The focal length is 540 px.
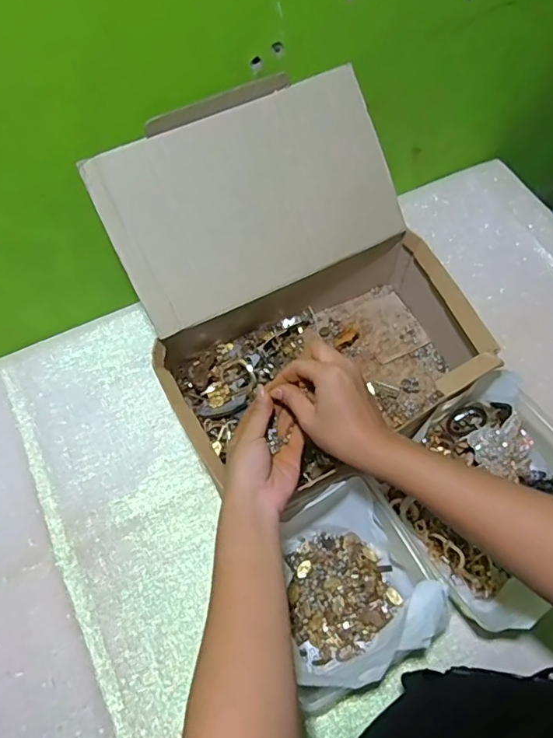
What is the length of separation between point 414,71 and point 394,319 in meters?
0.295

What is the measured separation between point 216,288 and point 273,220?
10.0 cm

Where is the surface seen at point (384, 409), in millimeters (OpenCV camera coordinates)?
(125, 47, 618)

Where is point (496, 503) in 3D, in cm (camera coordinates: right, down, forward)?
(15.5, 9.5, 37.4)

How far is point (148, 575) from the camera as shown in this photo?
554mm

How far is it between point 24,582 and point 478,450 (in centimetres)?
49.7

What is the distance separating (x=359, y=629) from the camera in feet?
1.667

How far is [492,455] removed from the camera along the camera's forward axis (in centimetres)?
56.1

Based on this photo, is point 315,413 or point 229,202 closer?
point 315,413

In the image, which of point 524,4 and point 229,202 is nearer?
point 229,202

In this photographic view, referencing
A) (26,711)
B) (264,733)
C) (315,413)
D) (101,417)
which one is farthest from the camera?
(101,417)

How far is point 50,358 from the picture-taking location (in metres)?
0.697

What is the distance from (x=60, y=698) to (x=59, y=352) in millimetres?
394

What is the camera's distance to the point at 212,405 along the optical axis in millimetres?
618

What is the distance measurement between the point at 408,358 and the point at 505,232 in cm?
26.1

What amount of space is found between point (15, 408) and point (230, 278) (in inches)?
12.38

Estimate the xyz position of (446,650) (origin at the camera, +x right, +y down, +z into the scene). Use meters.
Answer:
(0.164, 0.272, 0.510)

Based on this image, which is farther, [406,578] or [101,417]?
[101,417]

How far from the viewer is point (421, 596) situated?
47.3cm

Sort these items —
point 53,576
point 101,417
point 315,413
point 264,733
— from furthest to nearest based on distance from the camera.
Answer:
point 101,417 > point 53,576 > point 315,413 > point 264,733

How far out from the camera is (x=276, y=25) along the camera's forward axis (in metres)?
0.528

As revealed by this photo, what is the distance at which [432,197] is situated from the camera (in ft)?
2.654

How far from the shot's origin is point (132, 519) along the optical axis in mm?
586
